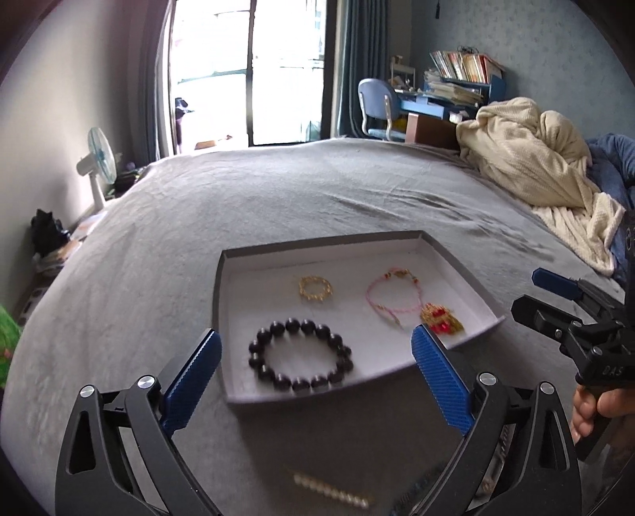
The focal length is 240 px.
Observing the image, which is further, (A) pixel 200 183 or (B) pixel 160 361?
(A) pixel 200 183

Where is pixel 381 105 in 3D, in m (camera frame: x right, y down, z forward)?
(0.375, -0.920, 1.192)

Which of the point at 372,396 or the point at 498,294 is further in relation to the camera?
the point at 498,294

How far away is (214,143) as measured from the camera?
8.236 ft

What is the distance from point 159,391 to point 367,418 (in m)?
0.158

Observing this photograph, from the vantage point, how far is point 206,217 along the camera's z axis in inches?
16.23

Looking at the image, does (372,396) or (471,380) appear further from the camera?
(372,396)

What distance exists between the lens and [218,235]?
1.202ft

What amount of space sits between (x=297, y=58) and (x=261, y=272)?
2602 millimetres

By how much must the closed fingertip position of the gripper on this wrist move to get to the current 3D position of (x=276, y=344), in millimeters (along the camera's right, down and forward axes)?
(-37, 42, 85)

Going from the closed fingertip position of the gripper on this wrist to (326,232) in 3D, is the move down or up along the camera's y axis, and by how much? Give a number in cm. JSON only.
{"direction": "up", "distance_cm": 8.2}

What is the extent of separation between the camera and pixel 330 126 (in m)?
2.287

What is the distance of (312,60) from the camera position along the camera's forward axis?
1.870 m

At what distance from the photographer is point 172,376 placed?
6.8 centimetres

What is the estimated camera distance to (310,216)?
0.437 m

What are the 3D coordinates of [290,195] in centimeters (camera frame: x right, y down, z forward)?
(-5.8, -14.1, 50.6)

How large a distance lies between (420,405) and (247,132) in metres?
2.689

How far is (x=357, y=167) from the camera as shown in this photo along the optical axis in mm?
708

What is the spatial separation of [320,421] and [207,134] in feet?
9.717

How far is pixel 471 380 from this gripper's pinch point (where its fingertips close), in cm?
8.5

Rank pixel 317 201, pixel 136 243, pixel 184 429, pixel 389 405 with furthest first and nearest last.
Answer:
pixel 317 201 > pixel 136 243 > pixel 389 405 > pixel 184 429

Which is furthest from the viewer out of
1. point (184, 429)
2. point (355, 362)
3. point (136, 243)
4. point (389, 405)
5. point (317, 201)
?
point (317, 201)

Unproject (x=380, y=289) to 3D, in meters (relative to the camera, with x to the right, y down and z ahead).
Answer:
(0.077, 0.033, 0.289)

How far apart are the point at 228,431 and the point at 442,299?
0.276 metres

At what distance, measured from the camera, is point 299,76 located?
1.982 meters

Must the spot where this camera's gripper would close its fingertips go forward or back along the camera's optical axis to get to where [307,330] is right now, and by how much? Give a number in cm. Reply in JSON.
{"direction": "forward", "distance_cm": 9.3}

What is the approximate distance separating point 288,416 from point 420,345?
12.2 cm
